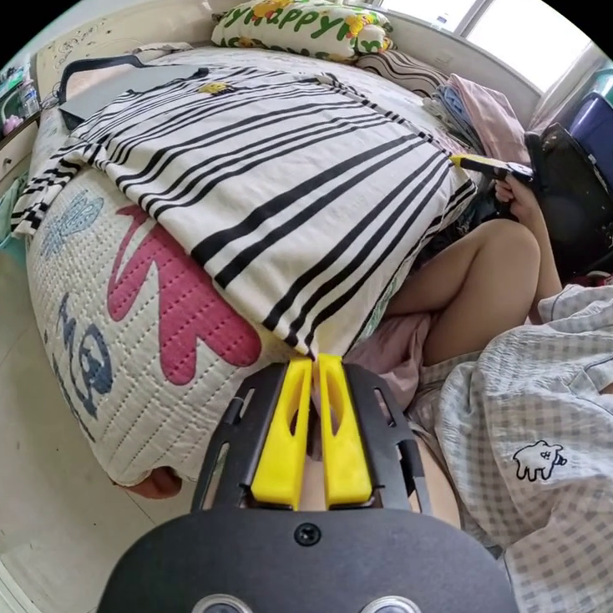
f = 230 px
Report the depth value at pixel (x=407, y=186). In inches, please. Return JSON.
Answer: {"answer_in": 11.1}
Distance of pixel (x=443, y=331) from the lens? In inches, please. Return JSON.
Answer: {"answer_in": 20.0}
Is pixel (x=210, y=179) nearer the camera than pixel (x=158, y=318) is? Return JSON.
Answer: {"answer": false}
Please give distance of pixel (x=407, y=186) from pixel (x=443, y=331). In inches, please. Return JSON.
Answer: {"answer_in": 14.6}
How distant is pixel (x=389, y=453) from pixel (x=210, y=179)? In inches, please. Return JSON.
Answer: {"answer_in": 9.4}
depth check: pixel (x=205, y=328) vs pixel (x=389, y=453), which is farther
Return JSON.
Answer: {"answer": "pixel (x=205, y=328)"}
